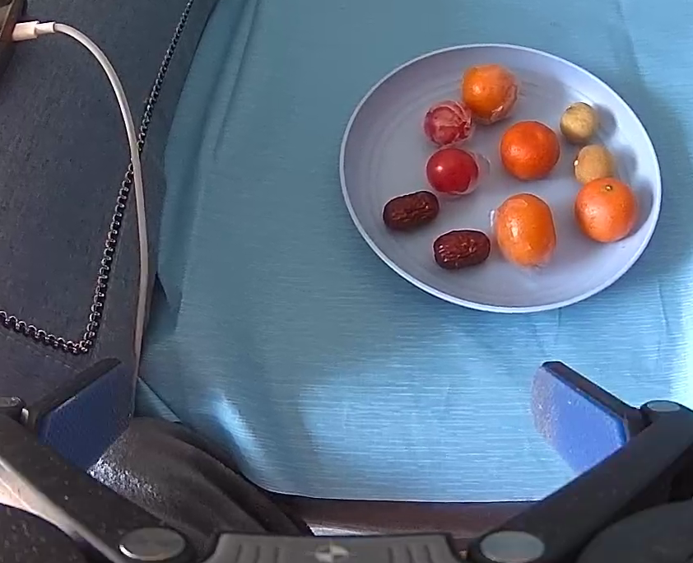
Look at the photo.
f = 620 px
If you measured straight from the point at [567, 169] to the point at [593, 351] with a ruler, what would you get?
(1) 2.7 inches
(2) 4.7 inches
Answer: (2) 4.7 inches
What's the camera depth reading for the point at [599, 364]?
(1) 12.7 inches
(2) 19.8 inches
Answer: (1) 12.7 inches
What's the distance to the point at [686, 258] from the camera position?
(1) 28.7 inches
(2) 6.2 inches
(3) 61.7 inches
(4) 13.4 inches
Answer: (4) 13.4 inches
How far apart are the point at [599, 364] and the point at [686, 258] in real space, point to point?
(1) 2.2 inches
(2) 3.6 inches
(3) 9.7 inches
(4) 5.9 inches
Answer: (2) 3.6 inches
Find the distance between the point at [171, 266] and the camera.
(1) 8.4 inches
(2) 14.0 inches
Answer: (2) 14.0 inches
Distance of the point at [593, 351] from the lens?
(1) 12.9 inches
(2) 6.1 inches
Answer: (1) 12.9 inches
